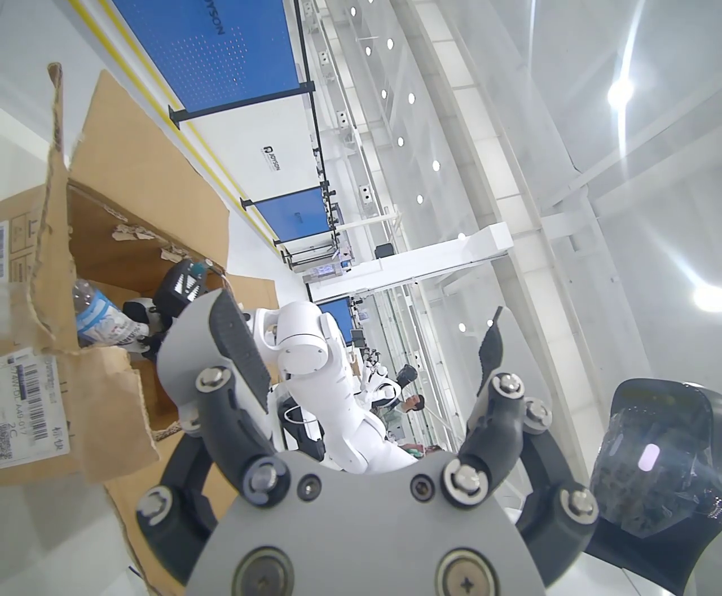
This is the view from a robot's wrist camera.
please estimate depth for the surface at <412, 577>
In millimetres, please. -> 44 millimetres.
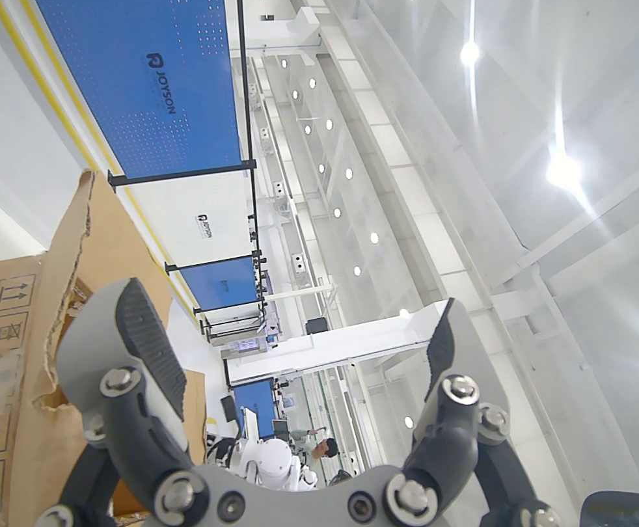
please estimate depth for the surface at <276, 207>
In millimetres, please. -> 7703 millimetres.
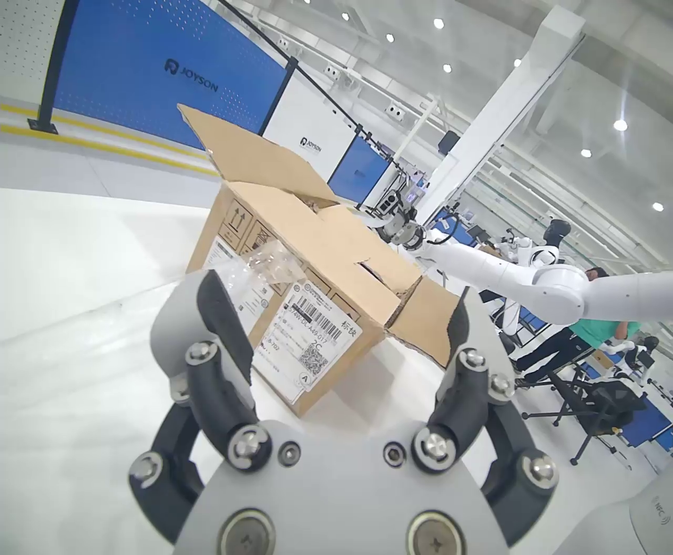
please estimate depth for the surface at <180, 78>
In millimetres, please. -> 1621 millimetres.
